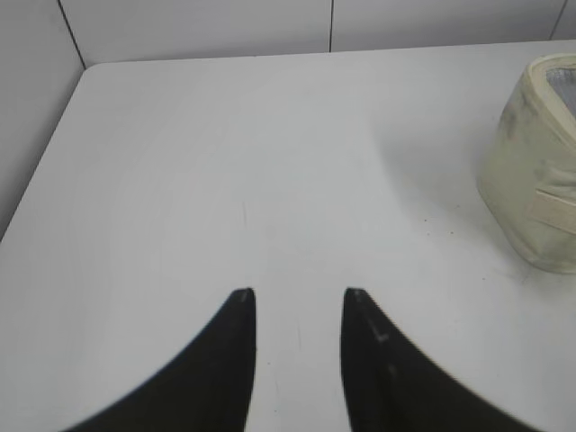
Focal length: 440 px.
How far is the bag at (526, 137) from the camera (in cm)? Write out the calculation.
True span ≈ 17.4 cm
Endpoints: (526, 67), (526, 260)
Span in pixels = 260 - 67 = 193 px
Depth = focal length · true span / span in pixels = 440 · 17.4 / 193 = 39.7 cm
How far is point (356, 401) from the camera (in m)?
0.098
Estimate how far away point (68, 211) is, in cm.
47.2
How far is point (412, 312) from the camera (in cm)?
38.2
